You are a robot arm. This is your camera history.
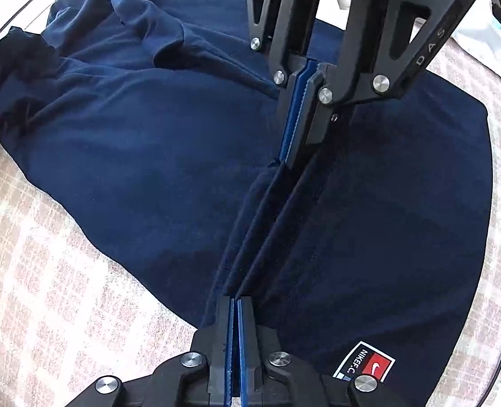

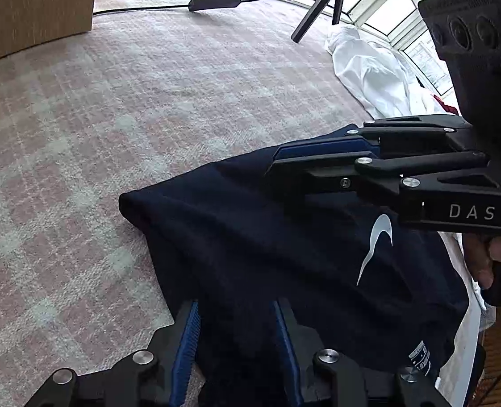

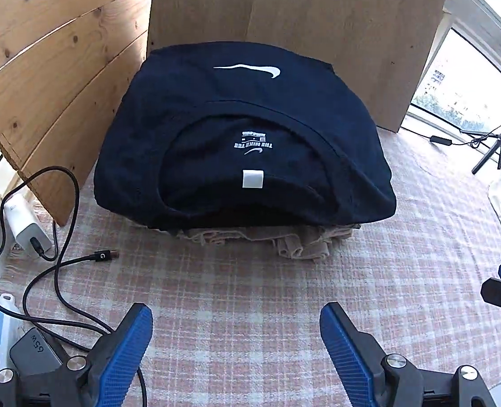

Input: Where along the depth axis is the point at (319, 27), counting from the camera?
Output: 41.6cm
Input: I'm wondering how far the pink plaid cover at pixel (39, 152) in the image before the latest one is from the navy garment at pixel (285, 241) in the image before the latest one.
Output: 16.7cm
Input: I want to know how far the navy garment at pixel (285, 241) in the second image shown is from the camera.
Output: 16.4cm
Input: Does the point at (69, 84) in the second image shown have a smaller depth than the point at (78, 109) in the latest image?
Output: yes
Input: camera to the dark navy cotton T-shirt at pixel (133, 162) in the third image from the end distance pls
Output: 18.2cm
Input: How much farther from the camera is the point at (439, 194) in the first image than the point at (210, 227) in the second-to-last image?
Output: 2.6cm
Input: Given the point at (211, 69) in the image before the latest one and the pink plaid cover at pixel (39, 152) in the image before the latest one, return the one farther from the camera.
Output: the point at (211, 69) in the image before the latest one
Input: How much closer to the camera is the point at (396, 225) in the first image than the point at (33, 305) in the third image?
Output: 2.8cm
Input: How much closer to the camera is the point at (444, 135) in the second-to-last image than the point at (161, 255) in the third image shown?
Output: 14.1cm
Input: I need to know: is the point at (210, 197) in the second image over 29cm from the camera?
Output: no
